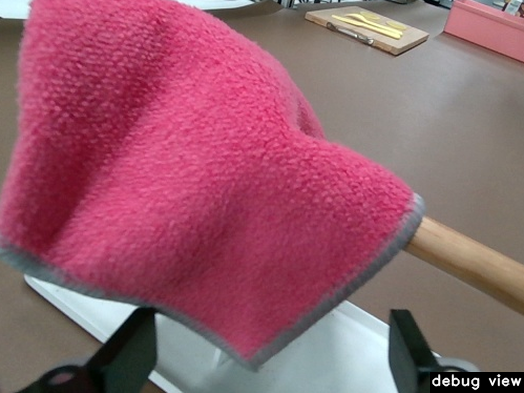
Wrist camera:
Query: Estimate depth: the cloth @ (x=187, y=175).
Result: approx. 0.125 m
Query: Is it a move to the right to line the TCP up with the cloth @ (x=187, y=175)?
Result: no
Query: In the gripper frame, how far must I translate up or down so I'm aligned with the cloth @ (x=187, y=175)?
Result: 0.062 m up
